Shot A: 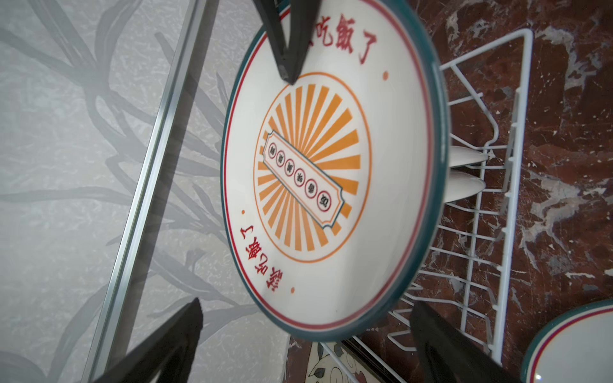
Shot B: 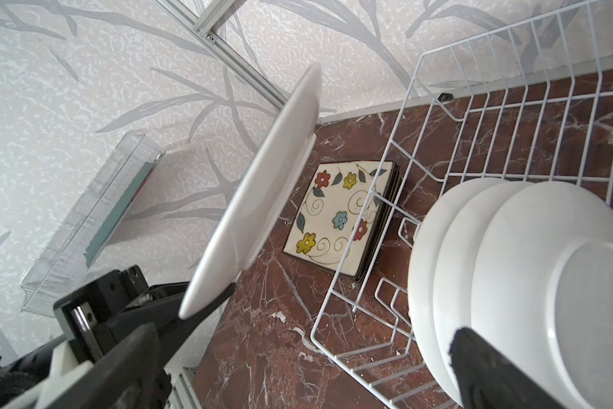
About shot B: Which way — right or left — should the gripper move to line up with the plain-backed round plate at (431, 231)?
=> right
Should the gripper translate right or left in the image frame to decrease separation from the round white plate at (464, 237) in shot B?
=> right
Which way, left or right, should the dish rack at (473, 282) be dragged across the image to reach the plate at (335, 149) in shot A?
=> left
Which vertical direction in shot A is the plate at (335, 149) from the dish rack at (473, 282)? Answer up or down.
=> up
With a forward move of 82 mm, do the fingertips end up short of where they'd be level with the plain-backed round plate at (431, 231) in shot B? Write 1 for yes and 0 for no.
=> 1
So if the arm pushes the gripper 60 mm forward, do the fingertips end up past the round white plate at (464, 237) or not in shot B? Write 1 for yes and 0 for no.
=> 0
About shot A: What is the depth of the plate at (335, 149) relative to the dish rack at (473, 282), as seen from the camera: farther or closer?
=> closer
